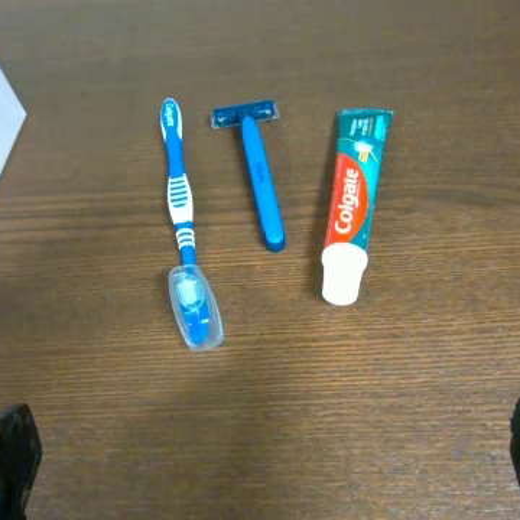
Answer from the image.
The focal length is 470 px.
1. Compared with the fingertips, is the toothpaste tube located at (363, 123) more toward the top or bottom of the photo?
top
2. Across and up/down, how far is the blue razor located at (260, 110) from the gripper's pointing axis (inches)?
left: 0.1 inches; up: 1.3 inches
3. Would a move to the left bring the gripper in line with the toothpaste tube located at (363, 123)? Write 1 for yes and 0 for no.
0
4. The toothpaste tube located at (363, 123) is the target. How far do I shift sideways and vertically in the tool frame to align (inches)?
right: 2.4 inches; up: 1.1 inches
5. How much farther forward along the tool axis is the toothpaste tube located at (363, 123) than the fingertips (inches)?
8.6 inches
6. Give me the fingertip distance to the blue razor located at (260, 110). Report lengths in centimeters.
24.5 centimeters
